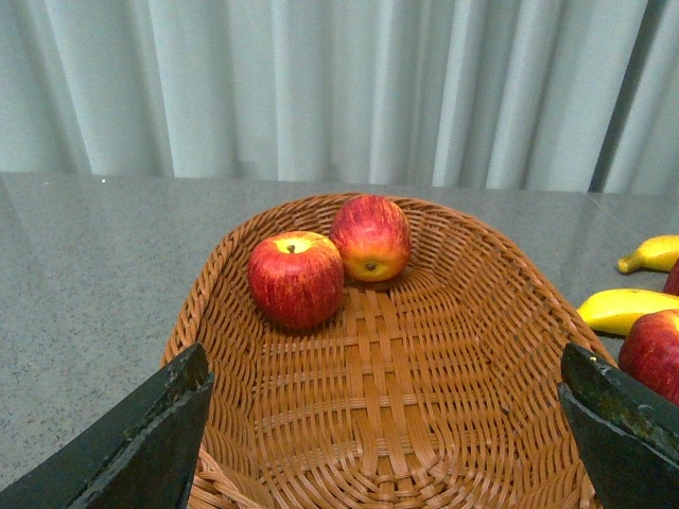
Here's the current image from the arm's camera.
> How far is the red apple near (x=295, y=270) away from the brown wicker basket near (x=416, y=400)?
Roughly 11.5 cm in a straight line.
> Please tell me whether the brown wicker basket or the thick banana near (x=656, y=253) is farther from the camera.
The thick banana is more distant.
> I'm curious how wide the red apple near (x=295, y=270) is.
I'd say 6.7 cm.
